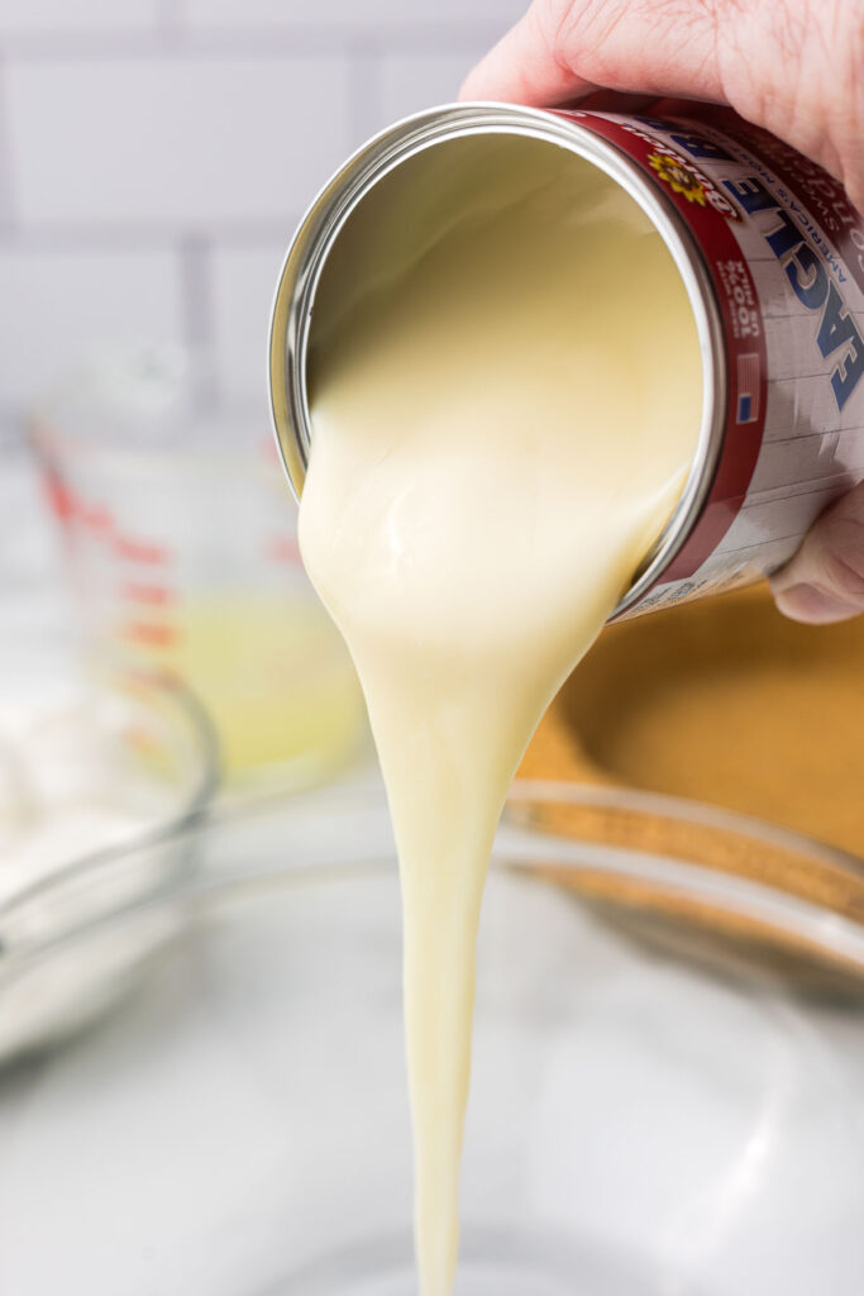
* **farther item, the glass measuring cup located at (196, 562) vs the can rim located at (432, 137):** the glass measuring cup
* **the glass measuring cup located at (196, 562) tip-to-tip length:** 109 millimeters
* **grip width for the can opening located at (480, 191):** 67 millimeters
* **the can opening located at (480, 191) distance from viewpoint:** 339 millimeters
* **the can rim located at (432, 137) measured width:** 73 millimeters
